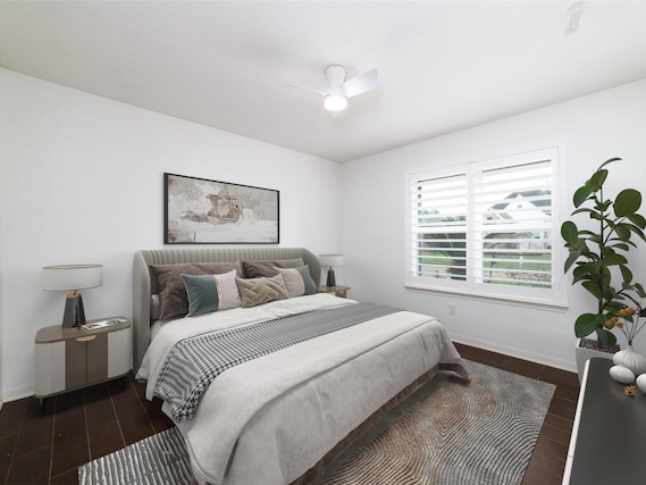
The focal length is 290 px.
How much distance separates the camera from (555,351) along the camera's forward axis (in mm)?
2918

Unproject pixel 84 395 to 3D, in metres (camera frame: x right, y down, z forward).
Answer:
(-1.99, 1.28, 2.45)

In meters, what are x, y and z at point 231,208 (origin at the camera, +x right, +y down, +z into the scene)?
(-1.15, -0.43, 3.64)

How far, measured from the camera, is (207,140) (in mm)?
3470

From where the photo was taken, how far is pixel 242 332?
2.17m

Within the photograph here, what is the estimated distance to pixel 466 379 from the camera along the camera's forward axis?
8.67 ft

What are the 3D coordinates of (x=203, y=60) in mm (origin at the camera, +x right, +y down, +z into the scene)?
(-917, -1403, 2240)

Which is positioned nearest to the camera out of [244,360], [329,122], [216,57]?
[244,360]

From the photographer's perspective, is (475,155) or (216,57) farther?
(475,155)

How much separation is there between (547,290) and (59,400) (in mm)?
4603

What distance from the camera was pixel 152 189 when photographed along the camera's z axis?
307cm

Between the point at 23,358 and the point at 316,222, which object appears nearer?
the point at 23,358

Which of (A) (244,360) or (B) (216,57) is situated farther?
(B) (216,57)

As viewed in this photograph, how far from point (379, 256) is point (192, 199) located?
8.99 feet

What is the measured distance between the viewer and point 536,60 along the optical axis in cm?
221

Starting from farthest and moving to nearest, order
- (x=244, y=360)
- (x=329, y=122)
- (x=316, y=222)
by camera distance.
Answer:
(x=316, y=222)
(x=329, y=122)
(x=244, y=360)

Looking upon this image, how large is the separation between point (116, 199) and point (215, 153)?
46.4 inches

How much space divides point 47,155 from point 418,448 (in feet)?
12.1

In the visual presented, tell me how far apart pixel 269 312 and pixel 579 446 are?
217 centimetres

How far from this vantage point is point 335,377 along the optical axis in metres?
1.67

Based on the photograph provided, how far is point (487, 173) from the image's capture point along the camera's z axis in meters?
3.40

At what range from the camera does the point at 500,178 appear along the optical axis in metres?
3.28

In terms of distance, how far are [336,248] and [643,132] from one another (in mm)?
3760
